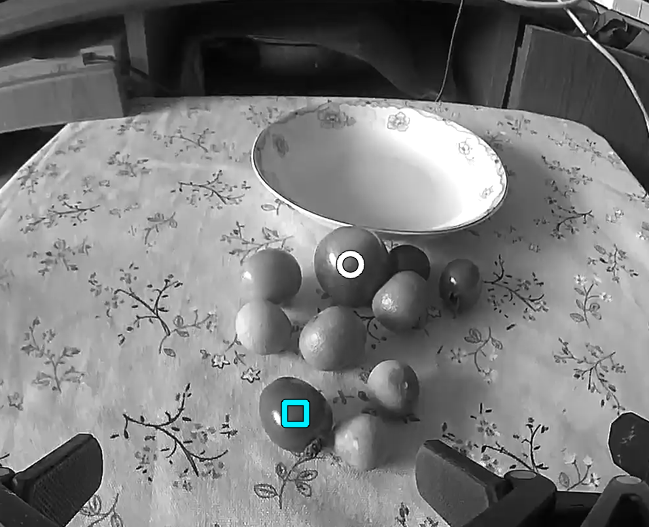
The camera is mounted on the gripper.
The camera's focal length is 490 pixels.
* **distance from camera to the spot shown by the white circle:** 26.0 cm
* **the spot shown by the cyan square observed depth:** 19.9 cm
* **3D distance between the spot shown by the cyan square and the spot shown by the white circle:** 9.1 cm
